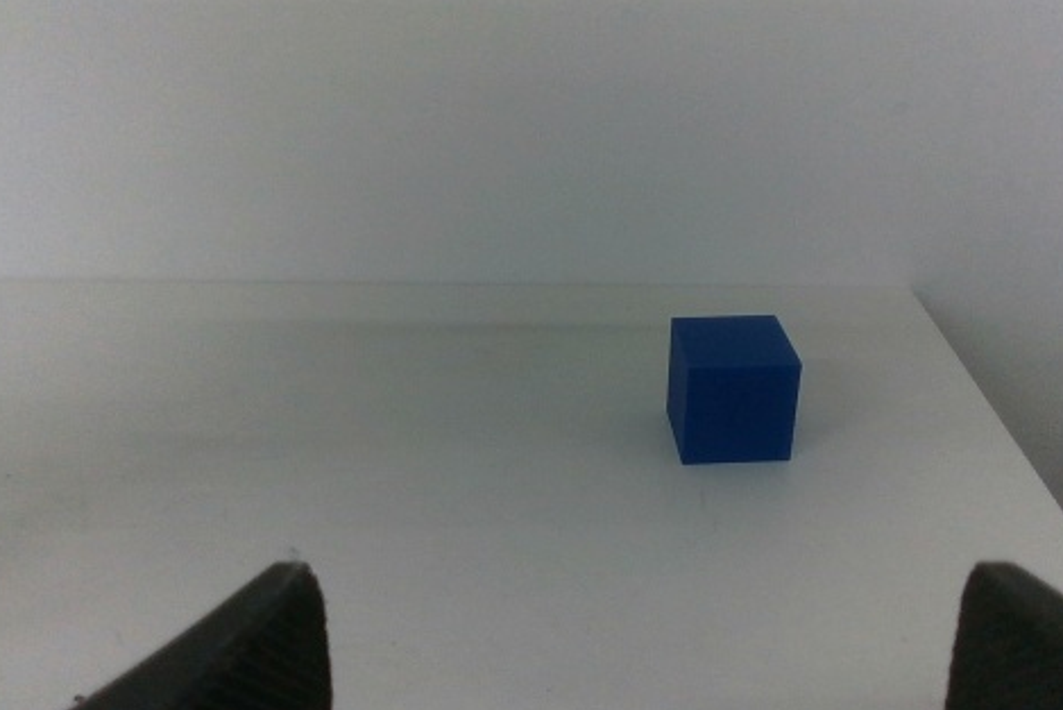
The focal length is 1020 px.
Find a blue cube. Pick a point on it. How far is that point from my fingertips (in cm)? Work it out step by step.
Where the fingertips would meet: at (644, 638), depth ~ 11.9 cm
Blue cube: at (735, 366), depth ~ 44.8 cm
Ahead = object depth - fingertip depth = 44.8 - 11.9 = 32.9 cm
Right of the fingertips ~ 5.8 cm
Down from the fingertips ~ -3.1 cm
Straight-line distance = sqrt(ahead**2 + right**2 + down**2) = sqrt(32.9**2 + 5.8**2 + (-3.1)**2) = 33.6 cm
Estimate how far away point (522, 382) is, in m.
0.54
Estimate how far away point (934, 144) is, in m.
0.62
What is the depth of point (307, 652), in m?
0.11
